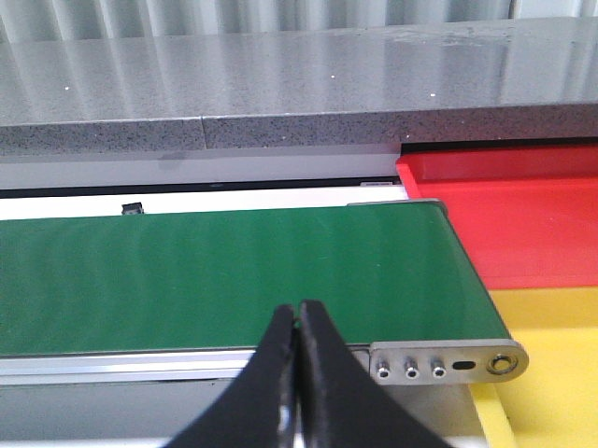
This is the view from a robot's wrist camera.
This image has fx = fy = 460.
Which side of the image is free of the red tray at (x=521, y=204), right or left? left
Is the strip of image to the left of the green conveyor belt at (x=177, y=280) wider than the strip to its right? no
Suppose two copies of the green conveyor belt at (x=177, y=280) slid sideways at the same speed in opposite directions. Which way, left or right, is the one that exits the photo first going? left
